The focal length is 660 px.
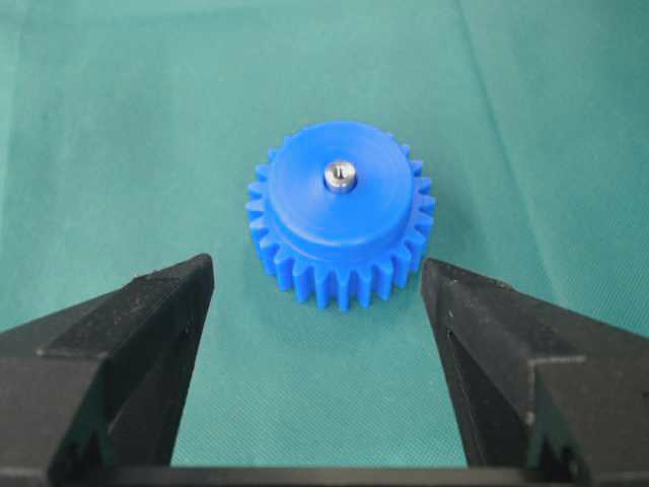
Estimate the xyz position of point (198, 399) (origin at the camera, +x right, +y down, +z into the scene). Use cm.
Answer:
(-5.0, 6.0, 27.2)

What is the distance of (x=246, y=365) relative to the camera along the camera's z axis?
0.278 meters

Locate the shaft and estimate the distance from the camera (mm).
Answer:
[341,176], 260 mm

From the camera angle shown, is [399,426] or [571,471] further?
[399,426]

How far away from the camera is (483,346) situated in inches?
4.32

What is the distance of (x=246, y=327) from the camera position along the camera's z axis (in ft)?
0.936

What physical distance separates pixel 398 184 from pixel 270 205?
52 mm

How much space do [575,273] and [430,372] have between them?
0.264 feet

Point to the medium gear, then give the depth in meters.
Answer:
[341,218], 0.257 meters

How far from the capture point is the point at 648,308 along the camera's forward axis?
0.929ft

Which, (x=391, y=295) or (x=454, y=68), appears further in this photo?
(x=454, y=68)

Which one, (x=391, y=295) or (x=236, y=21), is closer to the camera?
(x=391, y=295)

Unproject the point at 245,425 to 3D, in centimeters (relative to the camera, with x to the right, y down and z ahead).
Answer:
(-3.0, 7.0, 26.7)

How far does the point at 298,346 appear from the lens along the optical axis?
0.922 feet

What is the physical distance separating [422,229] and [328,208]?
0.043 meters

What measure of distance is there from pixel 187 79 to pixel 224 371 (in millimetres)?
159

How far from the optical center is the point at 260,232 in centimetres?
27.5

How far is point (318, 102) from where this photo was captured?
1.103ft

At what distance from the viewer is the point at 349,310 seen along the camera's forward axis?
11.32 inches
